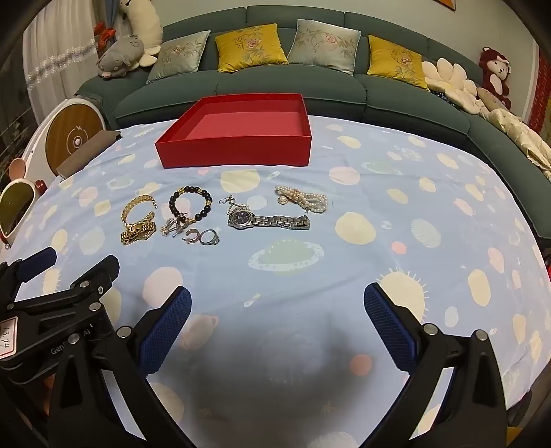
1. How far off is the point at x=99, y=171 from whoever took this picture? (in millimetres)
That's 332 millimetres.
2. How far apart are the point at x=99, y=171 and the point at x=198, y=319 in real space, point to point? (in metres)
About 0.410 metres.
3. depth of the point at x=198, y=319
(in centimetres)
Roughly 16.4 centimetres.
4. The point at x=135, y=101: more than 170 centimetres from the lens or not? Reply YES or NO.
NO.
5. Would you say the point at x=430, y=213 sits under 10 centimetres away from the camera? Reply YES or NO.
NO.
